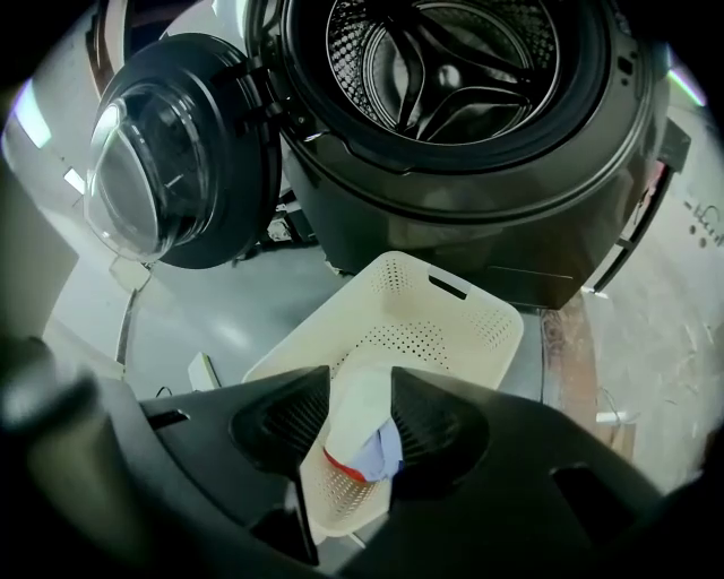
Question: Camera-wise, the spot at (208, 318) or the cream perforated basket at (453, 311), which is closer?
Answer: The cream perforated basket at (453, 311).

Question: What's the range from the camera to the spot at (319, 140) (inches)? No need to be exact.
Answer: Around 8 in.

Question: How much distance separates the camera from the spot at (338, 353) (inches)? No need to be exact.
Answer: Around 13 in.

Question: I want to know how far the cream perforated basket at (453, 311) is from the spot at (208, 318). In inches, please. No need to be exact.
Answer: Around 33 in.

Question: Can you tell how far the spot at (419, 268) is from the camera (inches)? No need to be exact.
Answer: Around 11 in.

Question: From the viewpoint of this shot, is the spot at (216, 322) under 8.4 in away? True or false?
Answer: False.

